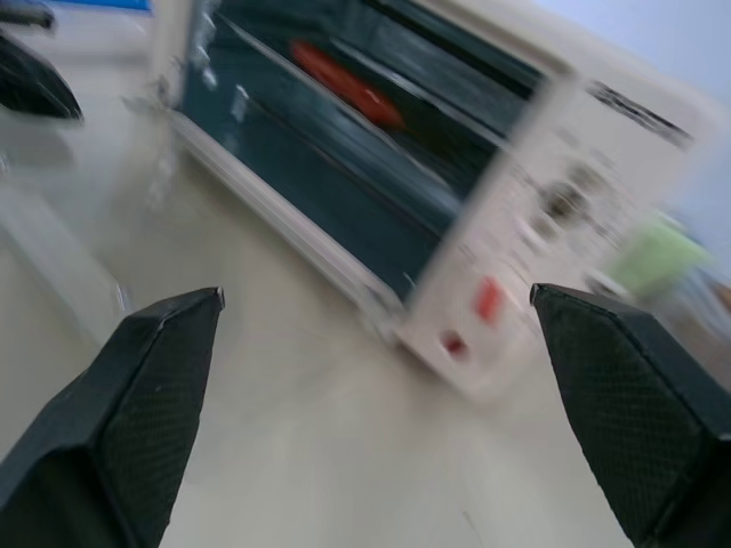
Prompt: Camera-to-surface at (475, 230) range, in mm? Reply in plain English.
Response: Seen from the camera, the surface at (475, 230) lies at a depth of 242 mm.

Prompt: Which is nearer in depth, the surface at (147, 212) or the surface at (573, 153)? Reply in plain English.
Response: Between the surface at (147, 212) and the surface at (573, 153), the one closer to the camera is the surface at (573, 153).

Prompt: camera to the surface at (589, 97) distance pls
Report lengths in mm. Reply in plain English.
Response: From the lens, the surface at (589, 97) is about 195 mm away.

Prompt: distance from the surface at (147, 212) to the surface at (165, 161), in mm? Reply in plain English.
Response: The straight-line distance between the surface at (147, 212) and the surface at (165, 161) is 72 mm.

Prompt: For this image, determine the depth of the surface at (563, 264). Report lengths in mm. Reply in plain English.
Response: In camera coordinates, the surface at (563, 264) has a depth of 219 mm.

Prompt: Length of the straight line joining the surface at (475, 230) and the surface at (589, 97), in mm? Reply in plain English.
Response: The distance of the surface at (475, 230) from the surface at (589, 97) is about 81 mm.

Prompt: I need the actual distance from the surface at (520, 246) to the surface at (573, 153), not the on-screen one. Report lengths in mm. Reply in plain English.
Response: The distance separating the surface at (520, 246) and the surface at (573, 153) is roughly 51 mm.

